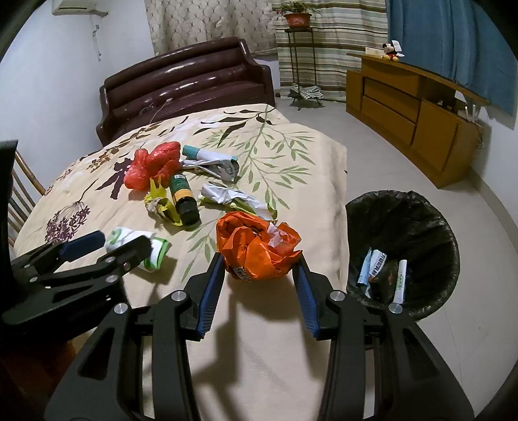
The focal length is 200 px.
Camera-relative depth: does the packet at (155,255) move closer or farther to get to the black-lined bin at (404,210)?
Farther.
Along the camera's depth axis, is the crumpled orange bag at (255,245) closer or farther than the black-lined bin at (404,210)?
Closer.
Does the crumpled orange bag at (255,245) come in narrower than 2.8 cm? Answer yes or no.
No.
